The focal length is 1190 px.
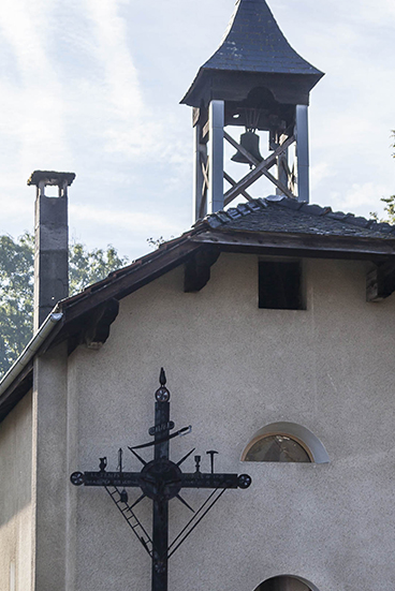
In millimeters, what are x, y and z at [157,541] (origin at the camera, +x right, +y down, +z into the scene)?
(-443, 2694, 12986)

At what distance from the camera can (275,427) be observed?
1420 cm

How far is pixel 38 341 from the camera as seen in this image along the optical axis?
13299mm

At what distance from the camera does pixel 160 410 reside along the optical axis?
13.4m

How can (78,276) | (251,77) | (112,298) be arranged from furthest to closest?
(78,276), (251,77), (112,298)

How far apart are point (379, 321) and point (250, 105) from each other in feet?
15.2

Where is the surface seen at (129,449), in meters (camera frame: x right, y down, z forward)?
(-0.77, 1.75, 13.47)

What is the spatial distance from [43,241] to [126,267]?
187 inches

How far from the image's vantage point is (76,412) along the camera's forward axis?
44.2ft

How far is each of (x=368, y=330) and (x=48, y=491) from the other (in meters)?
4.30

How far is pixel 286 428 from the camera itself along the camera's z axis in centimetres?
1422

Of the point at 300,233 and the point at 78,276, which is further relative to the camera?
the point at 78,276

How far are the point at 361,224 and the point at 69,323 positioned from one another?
12.4ft

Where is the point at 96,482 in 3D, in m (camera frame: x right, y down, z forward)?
(-1.11, 2.04, 12.97)

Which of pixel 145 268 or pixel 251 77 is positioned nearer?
pixel 145 268

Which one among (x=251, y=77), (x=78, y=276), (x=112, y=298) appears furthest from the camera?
(x=78, y=276)

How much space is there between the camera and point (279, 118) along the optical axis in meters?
17.8

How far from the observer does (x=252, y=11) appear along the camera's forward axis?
1924 cm

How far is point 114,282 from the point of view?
13.2 m

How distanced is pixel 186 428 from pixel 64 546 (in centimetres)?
194

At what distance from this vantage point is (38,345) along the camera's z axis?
1346 cm

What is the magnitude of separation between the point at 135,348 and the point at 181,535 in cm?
221
